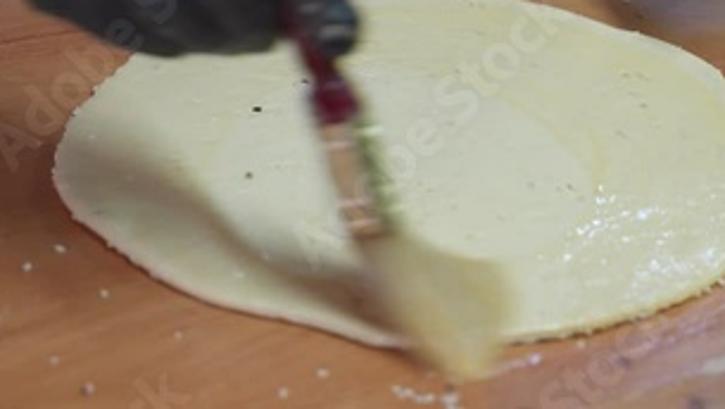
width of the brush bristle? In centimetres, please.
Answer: about 4.0 cm
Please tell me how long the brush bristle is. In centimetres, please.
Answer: about 6.1 cm
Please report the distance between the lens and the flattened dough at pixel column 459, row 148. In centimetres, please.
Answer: about 89.1 cm
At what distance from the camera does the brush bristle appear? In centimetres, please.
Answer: about 79.4 cm
